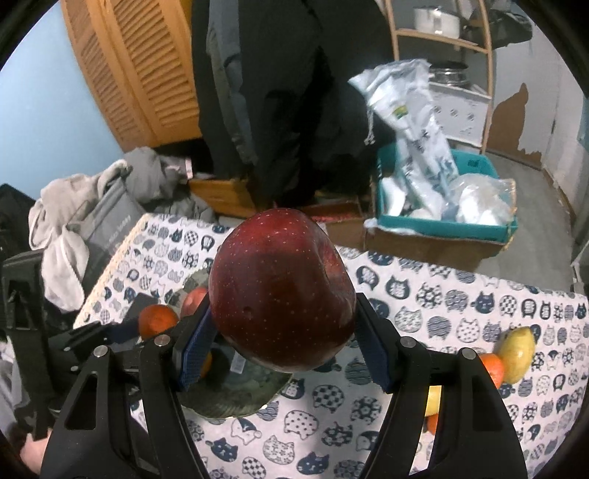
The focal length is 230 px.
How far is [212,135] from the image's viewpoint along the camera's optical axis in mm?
567

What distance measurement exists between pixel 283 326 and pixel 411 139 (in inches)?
17.45

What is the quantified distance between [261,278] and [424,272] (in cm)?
30.3

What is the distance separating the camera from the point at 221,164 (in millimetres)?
628

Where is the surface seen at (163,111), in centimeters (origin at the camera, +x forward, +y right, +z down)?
(64.8, -43.9, -46.3)

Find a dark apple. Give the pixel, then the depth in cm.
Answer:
[281,294], 7.2 cm

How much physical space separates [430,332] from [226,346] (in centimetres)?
29.9

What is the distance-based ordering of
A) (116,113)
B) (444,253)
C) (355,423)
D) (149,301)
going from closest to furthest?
(355,423)
(149,301)
(444,253)
(116,113)

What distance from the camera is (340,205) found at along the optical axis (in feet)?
2.440

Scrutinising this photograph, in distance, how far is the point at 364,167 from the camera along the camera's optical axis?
53.4 centimetres

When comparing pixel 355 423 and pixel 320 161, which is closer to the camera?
pixel 355 423

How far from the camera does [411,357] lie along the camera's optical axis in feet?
0.205

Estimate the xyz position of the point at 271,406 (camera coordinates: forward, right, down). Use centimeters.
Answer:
(22.9, -1.6, 21.1)

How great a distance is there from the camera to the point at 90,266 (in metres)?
0.459

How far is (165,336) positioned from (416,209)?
0.520 meters

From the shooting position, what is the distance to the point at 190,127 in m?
0.675

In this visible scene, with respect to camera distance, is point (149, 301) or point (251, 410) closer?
point (251, 410)

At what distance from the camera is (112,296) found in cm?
41.9
